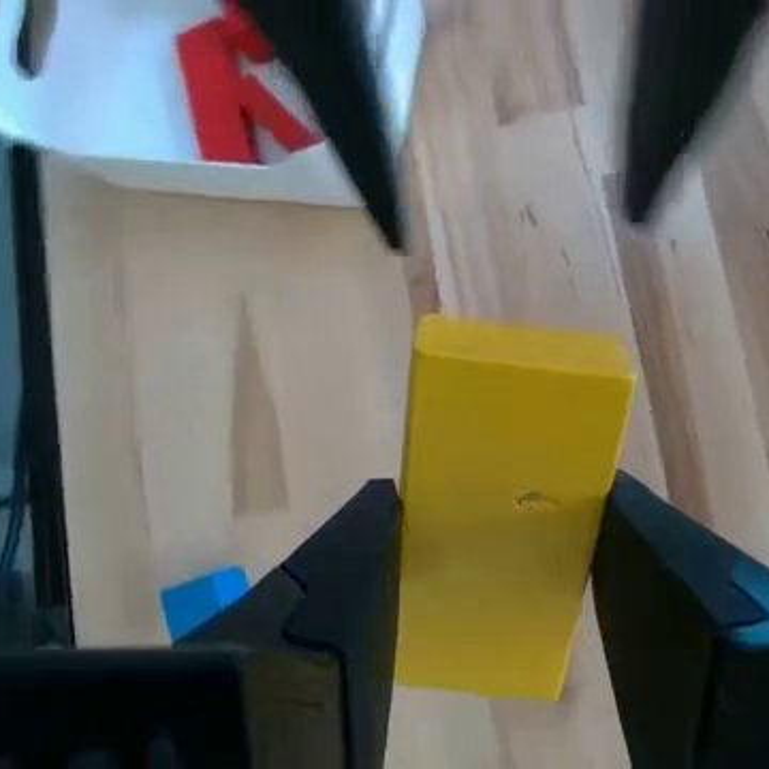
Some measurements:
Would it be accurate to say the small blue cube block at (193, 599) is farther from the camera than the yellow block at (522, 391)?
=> yes
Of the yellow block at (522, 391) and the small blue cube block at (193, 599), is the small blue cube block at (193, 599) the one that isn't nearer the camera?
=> yes
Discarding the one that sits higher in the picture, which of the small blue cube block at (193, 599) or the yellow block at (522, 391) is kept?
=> the small blue cube block
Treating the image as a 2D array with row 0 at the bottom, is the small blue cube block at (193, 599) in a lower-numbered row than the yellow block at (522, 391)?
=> yes
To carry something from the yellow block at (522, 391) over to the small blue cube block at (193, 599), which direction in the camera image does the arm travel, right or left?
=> left
